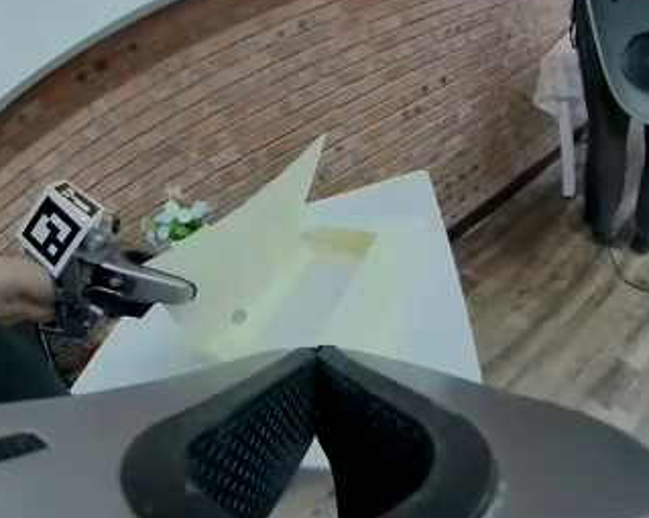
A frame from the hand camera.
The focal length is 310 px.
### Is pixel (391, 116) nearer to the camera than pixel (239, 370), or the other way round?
pixel (239, 370)

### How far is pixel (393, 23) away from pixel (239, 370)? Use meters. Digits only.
1.273

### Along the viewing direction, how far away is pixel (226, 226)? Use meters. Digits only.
0.353

